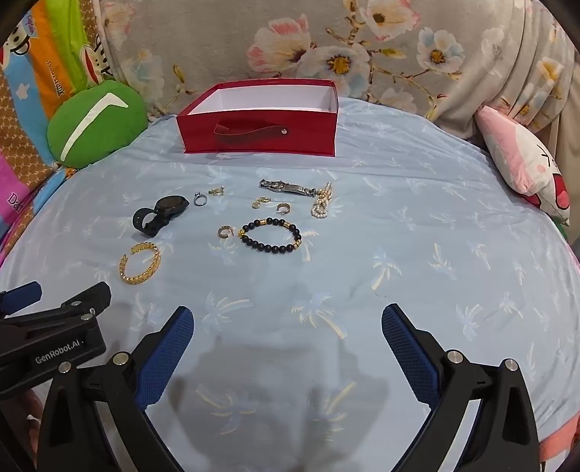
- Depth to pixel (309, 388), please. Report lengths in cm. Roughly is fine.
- It's 16 centimetres away.
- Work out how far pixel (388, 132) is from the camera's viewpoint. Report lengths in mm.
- Depth: 530 millimetres.
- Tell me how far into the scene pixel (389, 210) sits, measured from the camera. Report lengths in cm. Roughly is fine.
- Estimated at 32 centimetres.
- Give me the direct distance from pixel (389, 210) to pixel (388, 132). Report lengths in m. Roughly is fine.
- About 0.33 metres.
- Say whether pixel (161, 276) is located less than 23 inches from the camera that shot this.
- yes
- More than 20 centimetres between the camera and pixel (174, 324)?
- no
